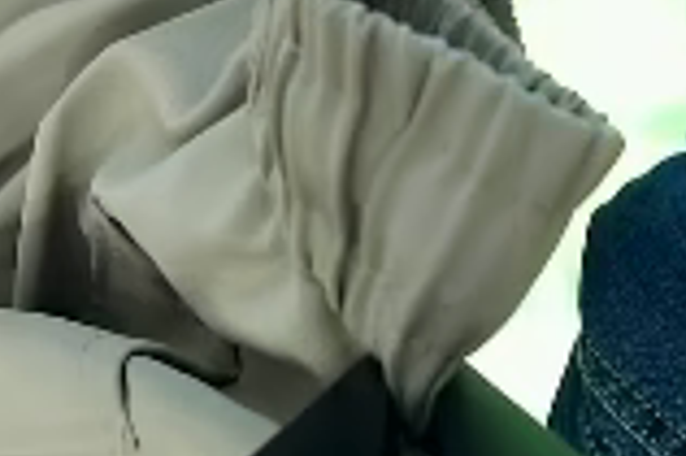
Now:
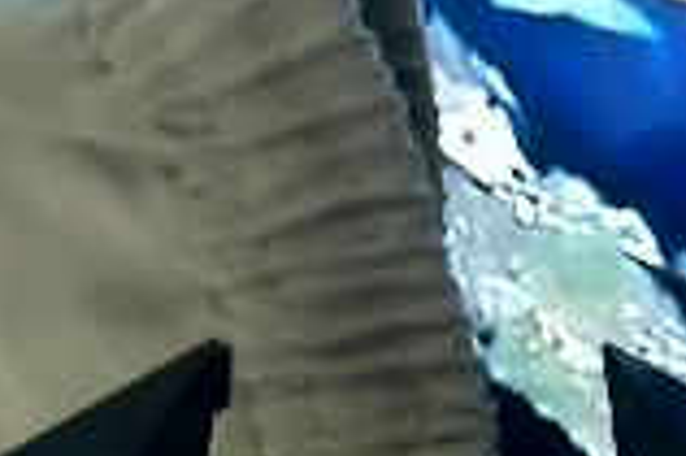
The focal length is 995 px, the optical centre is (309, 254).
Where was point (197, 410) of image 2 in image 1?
on the gripper
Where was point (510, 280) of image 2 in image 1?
out of view
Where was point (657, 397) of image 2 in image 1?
on the gripper
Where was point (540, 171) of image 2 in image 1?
out of view
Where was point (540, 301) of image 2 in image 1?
out of view
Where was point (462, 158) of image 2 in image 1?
out of view
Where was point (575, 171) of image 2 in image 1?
out of view
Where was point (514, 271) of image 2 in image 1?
out of view
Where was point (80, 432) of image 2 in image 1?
on the gripper
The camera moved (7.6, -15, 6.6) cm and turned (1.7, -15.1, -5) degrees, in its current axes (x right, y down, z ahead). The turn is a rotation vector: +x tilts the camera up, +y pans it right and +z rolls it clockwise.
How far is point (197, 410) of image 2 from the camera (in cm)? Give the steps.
Match in image 1: it moves with the camera, so can't triangulate
Estimated depth ≈ 15.0 cm
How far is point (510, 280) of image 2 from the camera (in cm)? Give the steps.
Match in image 1: out of view, so can't triangulate
Estimated depth ≈ 19.0 cm
